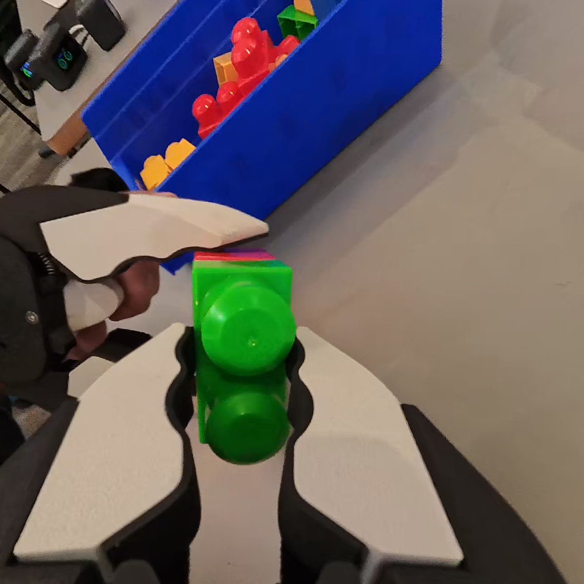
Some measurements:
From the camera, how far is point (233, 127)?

Roughly 0.30 m

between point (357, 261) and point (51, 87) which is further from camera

Point (51, 87)

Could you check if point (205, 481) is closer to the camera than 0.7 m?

Yes

